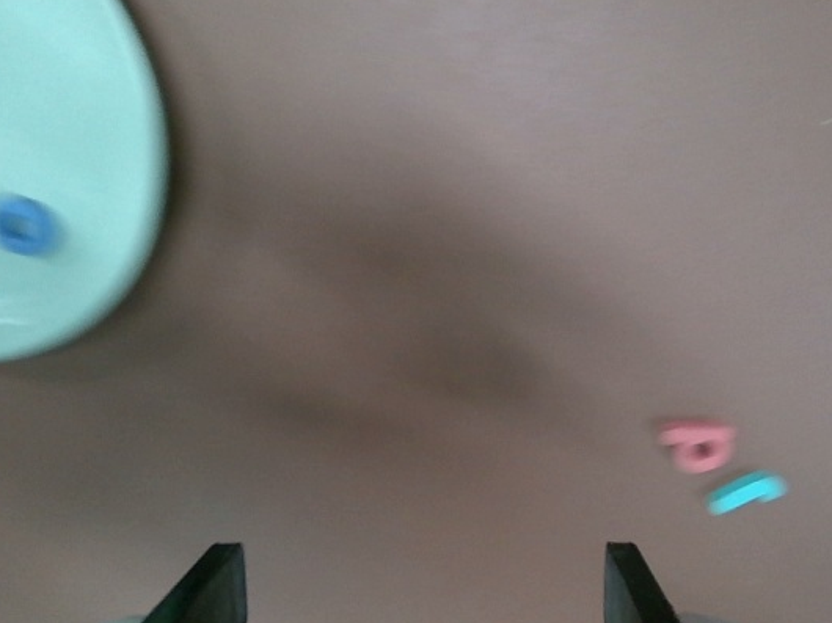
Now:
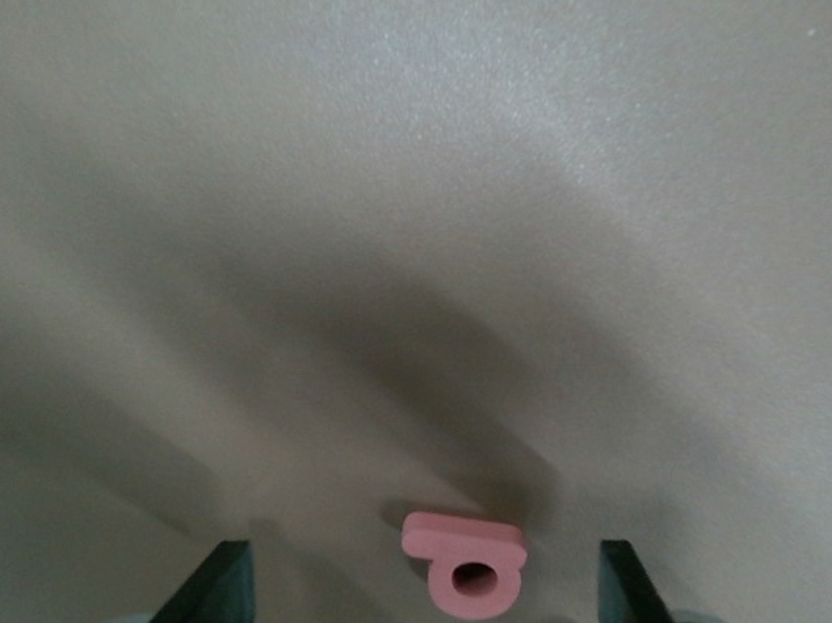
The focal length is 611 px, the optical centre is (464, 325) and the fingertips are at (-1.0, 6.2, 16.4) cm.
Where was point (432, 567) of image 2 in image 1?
[678, 448]
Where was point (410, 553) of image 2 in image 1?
[663, 443]
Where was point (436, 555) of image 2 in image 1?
[683, 440]
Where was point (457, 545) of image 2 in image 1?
[693, 434]
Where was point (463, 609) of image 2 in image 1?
[699, 467]
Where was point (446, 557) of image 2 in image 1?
[689, 441]
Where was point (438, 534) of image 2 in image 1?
[683, 429]
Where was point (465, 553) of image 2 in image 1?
[698, 437]
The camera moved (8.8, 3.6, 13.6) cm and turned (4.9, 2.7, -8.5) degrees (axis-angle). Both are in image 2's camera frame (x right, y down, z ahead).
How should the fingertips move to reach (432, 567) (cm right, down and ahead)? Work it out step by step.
Same point in image 1: (678, 448)
Lens distortion: small
Corrected for the turn = (678, 448) rotated by (-4.9, -2.7, 8.5) degrees = (626, 530)
Disparity in x = 626 - 432 = 194 px
Pixels from centre = 626 - 464 = 162 px
Depth = (focal length × move right - pixels from centre × move ahead) / disparity = (611 × 8.8 - 162 × 13.6) / 194 = (5376.8 - 2203.2) / 194 = 3173.6 / 194 = 16.4 cm
Right of the camera = (x - centre x) × depth / focal length = (432 - 464) × 16.4 / 611 = -0.9 cm
Down from the camera = (y - centre y) × depth / focal length = (567 - 325) × 16.4 / 611 = 6.5 cm
Offset = (right, down, depth) - fingertips = (-0.9, 6.5, 16.4) - (-1.0, 6.2, 16.4) = (0.1, 0.3, 0.0) cm
If I closed now, would that point be between the fingertips? yes
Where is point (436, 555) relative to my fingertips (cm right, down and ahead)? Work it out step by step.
Same point in image 1: (683, 440)
Lens distortion: small
Corrected for the turn = (683, 440) rotated by (-4.9, -2.7, 8.5) degrees = (632, 522)
Disparity in x = 632 - 436 = 196 px
Pixels from centre = 632 - 464 = 168 px
Depth = (focal length × move right - pixels from centre × move ahead) / disparity = (611 × 8.8 - 168 × 13.6) / 196 = (5376.8 - 2284.8) / 196 = 3092 / 196 = 15.8 cm
Right of the camera = (x - centre x) × depth / focal length = (436 - 464) × 15.8 / 611 = -0.7 cm
Down from the camera = (y - centre y) × depth / focal length = (555 - 325) × 15.8 / 611 = 5.9 cm
Offset = (right, down, depth) - fingertips = (-0.7, 5.9, 15.8) - (-1.0, 6.2, 16.4) = (0.3, -0.3, -0.6) cm
If I closed now, would that point be between the fingertips? yes
